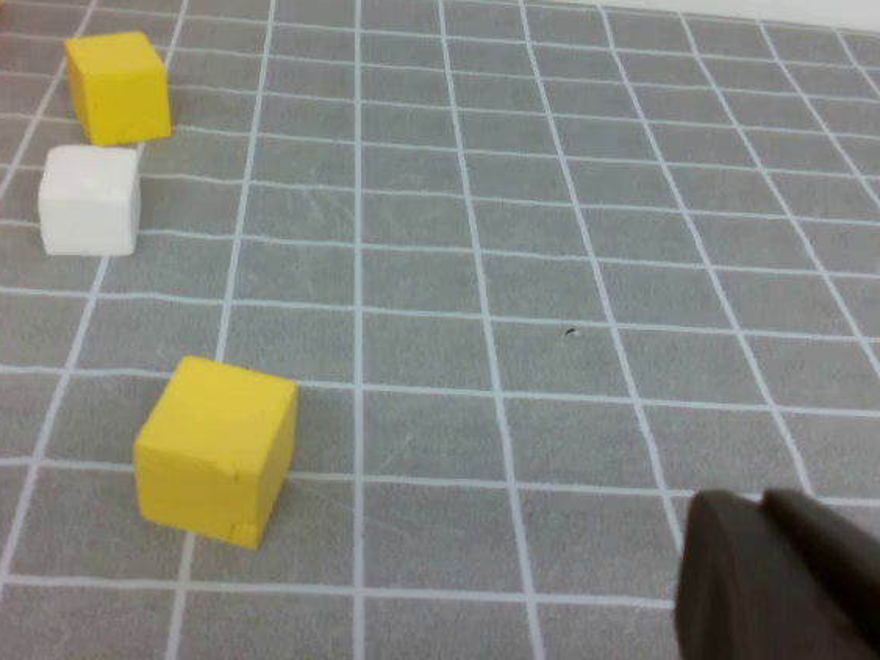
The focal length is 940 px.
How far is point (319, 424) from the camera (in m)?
0.31
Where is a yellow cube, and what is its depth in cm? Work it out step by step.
Pixel: (214, 441)
Endpoints: (191, 530), (235, 367)
Size in pixels = √((235 − 191)² + (530 − 367)²) = 169 px
Physical size ≈ 4.7 cm
Depth = focal length × physical size / size in pixels = 940 × 4.7 / 169 = 26.1 cm
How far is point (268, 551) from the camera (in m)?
0.27
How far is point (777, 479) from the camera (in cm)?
30.9
